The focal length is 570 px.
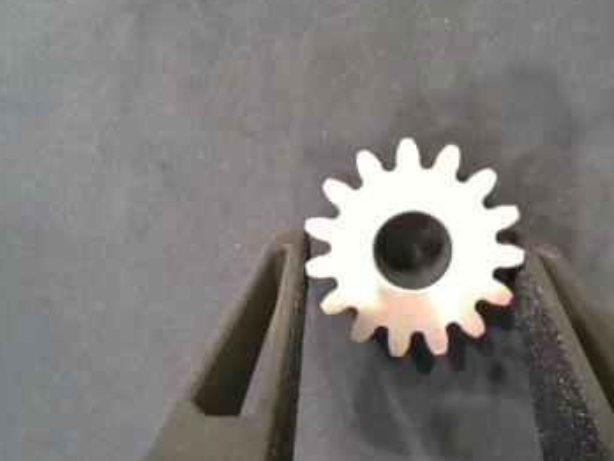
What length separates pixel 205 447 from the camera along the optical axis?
0.234 ft

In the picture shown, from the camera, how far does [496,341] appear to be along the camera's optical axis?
0.431ft

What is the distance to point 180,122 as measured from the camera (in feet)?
0.458

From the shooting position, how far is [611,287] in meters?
0.125

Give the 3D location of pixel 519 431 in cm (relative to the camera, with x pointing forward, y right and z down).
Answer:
(13.4, 5.2, 5.0)

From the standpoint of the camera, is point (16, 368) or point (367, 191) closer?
point (367, 191)

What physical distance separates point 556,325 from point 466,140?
5.3 cm

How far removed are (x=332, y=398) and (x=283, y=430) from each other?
6.6 centimetres

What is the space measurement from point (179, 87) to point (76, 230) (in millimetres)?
44

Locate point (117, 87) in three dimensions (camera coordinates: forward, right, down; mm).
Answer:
(141, -44, -33)

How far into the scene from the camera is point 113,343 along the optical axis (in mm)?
151

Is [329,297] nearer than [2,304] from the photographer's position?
Yes

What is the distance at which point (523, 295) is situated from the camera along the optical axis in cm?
11.0

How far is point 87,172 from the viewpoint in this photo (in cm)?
14.6

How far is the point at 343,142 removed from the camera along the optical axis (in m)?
0.132

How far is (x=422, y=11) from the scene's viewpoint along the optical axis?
0.125 metres

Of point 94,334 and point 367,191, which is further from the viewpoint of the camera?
point 94,334

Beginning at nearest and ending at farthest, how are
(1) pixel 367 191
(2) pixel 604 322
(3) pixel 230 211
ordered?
(2) pixel 604 322
(1) pixel 367 191
(3) pixel 230 211

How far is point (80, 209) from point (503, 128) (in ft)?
0.338

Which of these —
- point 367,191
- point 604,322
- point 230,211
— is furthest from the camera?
point 230,211

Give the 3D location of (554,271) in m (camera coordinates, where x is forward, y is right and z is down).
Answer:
(0.103, 0.047, 0.008)

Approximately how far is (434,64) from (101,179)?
84 mm

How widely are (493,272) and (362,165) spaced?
0.121ft
